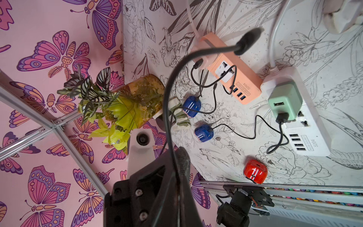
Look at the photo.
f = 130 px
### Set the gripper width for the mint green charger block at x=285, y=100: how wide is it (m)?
0.048 m

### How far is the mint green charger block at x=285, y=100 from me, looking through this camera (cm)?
17.8 cm

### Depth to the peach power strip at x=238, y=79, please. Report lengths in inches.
10.1 in

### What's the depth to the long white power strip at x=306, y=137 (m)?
0.228 m

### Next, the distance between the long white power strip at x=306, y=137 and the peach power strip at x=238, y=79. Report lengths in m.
0.153 m

